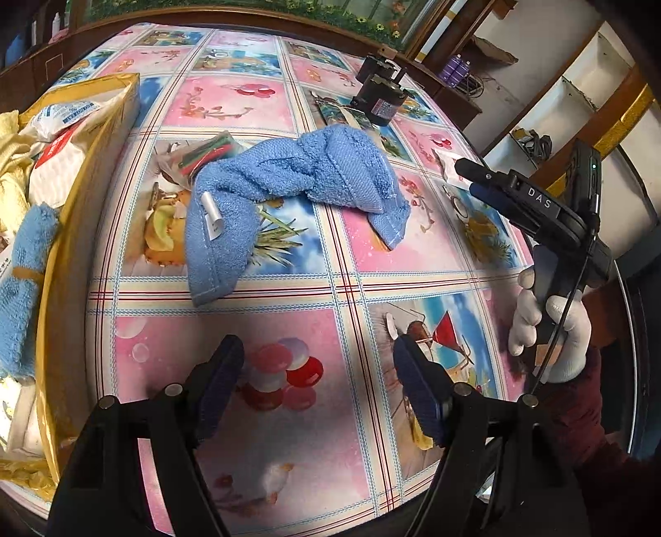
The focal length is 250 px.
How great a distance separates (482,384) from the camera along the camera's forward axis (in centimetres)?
17.1

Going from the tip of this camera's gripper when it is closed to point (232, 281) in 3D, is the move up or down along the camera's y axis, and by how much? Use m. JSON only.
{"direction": "up", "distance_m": 0.029}

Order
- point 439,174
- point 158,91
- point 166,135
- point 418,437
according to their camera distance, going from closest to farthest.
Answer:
point 418,437
point 166,135
point 158,91
point 439,174

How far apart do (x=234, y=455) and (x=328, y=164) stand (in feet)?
0.575

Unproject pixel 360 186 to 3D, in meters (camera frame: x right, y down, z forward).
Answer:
(0.028, -0.056, 0.160)

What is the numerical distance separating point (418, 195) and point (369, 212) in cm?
9.2

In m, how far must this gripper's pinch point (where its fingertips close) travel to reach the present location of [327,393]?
0.033

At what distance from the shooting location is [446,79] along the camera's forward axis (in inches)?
40.79

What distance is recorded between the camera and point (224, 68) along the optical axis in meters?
0.248

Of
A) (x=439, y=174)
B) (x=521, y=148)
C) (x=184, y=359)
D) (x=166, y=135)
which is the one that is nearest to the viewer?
(x=184, y=359)

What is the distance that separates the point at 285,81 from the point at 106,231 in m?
0.293

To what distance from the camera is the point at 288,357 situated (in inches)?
5.17

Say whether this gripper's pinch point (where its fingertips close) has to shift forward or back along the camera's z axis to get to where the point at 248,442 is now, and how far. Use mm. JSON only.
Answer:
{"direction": "back", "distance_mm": 28}

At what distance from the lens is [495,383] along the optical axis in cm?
17.7

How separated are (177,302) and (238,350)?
48 mm

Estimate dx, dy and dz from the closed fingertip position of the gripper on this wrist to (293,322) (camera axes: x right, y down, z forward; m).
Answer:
(-0.013, -0.006, 0.011)

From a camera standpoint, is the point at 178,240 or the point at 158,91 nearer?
the point at 178,240

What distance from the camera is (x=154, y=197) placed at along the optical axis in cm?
14.1

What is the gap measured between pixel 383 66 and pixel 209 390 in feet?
1.654

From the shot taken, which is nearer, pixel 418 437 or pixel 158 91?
pixel 418 437

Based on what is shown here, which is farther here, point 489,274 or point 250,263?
point 489,274

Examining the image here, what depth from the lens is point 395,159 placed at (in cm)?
26.7

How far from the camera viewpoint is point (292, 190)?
0.152 meters

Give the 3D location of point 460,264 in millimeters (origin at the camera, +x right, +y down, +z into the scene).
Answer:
(141, -6, 225)

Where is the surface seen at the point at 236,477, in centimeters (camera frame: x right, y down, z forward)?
(-4.0, 10.3, 9.1)

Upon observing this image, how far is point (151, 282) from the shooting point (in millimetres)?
120

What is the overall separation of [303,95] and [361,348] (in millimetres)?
296
